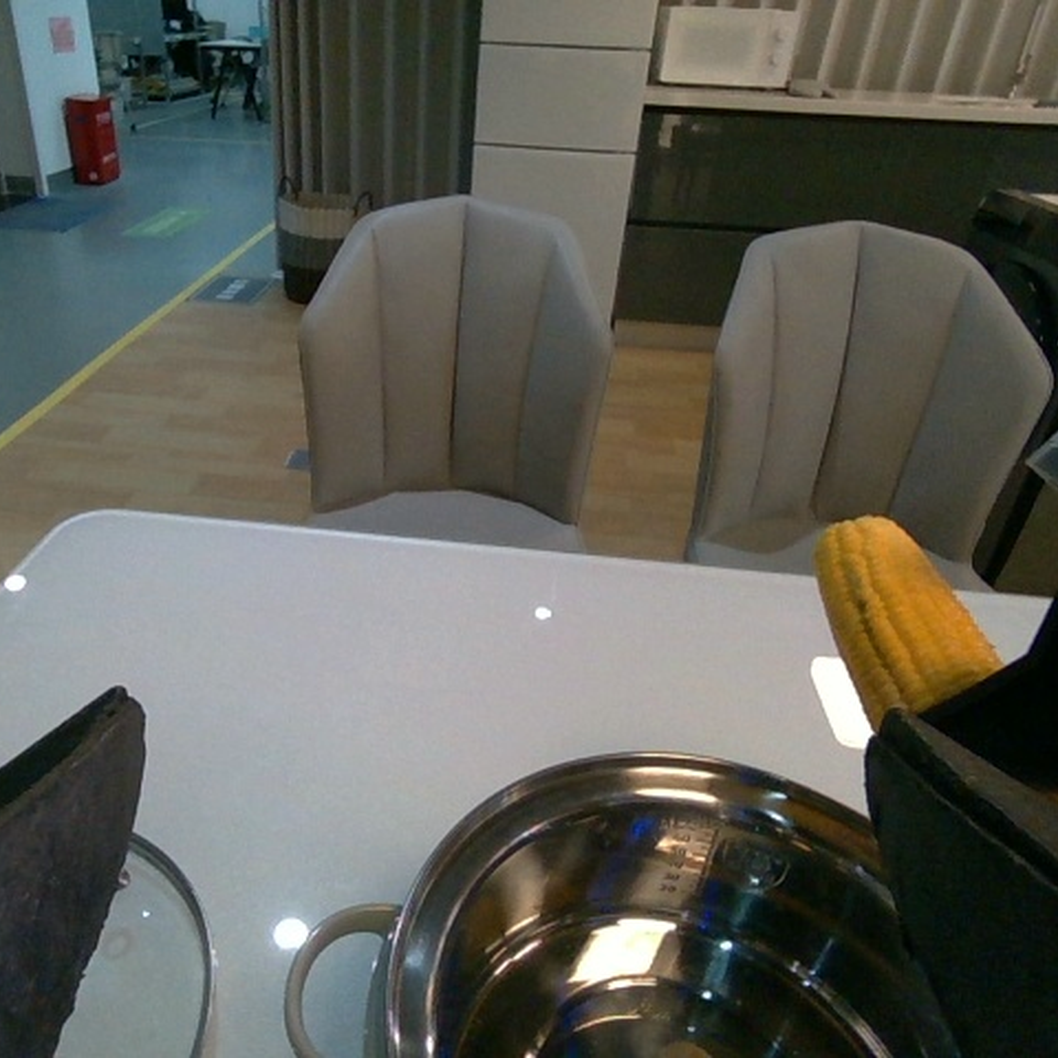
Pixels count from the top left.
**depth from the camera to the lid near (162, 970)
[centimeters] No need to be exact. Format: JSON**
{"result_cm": 45}

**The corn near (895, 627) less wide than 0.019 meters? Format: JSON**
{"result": false}

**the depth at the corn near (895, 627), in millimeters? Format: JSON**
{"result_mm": 276}

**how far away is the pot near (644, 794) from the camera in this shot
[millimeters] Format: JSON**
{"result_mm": 379}

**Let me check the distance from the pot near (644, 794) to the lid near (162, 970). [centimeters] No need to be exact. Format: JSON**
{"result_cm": 26}

